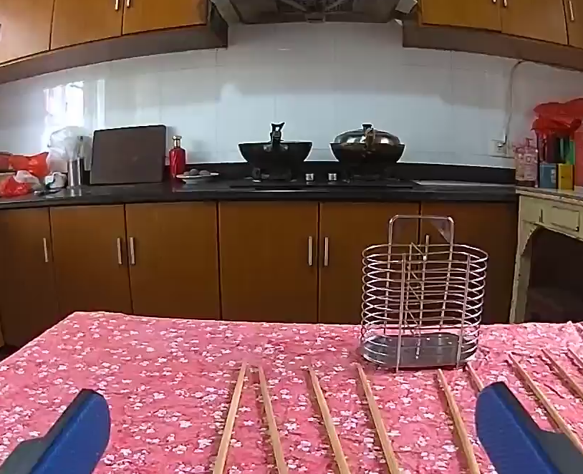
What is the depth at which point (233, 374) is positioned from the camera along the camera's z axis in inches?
18.06

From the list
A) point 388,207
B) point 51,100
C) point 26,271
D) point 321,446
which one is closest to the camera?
point 321,446

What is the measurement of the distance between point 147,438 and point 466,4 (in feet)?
6.276

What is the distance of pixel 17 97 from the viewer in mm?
2122

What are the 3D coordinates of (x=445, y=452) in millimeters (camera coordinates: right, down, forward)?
(125, 173, 313)

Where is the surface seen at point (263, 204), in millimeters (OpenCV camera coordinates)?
(-100, -116, 1573)

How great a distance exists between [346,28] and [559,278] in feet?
4.867

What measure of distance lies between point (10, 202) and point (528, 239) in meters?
2.072

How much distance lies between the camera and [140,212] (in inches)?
63.12

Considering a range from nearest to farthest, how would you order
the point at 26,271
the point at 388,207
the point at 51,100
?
the point at 388,207 < the point at 26,271 < the point at 51,100

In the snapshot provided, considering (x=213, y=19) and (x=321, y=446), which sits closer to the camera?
(x=321, y=446)

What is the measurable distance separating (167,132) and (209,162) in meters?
0.271

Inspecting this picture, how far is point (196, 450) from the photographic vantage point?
1.052 feet

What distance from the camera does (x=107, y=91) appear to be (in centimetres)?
209.4

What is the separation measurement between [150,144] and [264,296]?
992 millimetres

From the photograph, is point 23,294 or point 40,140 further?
point 40,140

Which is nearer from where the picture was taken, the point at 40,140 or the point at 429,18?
the point at 429,18

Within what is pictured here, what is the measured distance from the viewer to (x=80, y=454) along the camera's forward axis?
0.290 ft

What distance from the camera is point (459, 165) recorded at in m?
2.045

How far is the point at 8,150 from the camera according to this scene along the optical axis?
216.8cm

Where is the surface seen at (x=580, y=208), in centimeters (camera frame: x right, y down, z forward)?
(78.9, -8.9, 102.5)

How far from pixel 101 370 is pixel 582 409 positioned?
20.30 inches

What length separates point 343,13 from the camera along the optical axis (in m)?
1.853
